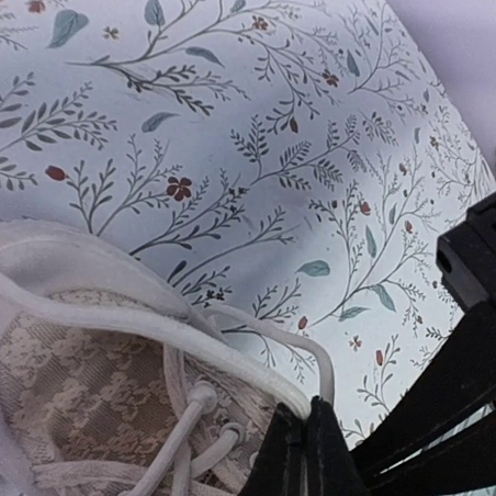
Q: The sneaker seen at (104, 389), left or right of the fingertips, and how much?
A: Left 6.6 centimeters.
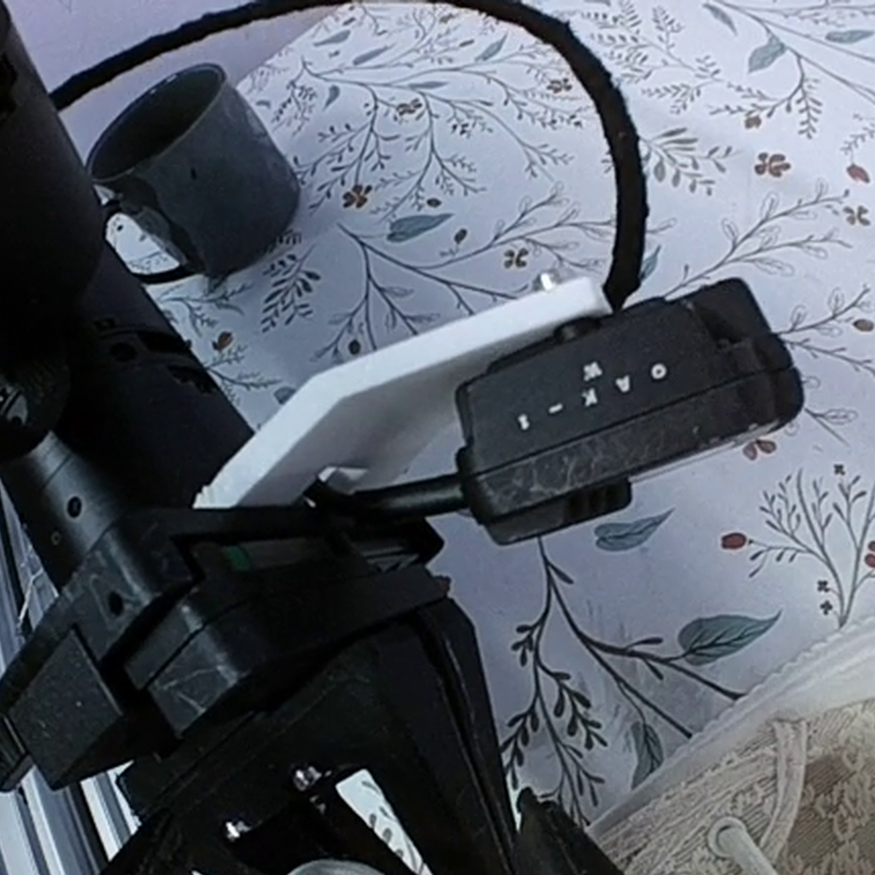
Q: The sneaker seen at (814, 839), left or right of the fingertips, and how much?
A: Right 10.9 centimeters.
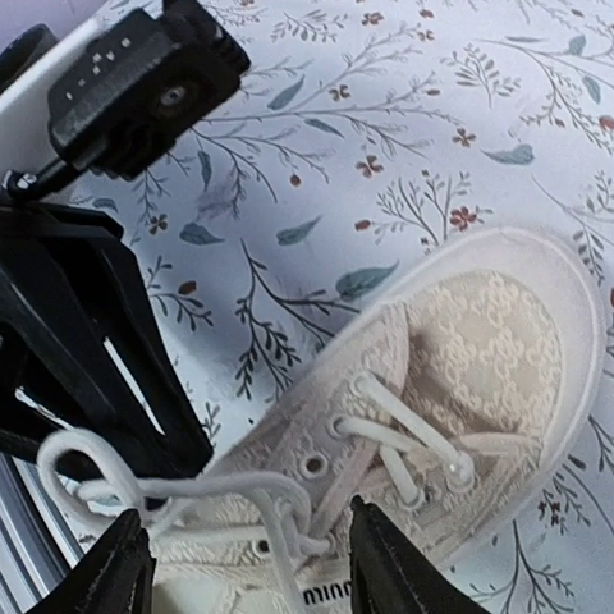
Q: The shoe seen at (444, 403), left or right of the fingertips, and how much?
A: Right 6.8 centimeters.
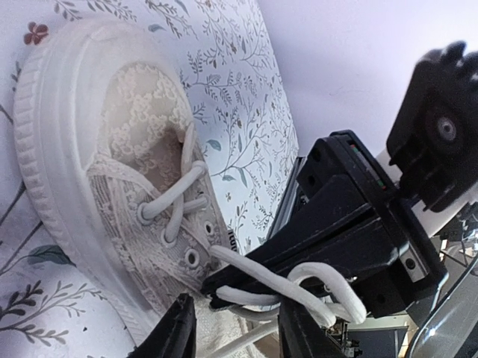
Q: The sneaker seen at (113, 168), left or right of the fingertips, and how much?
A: Left 4.4 centimeters.
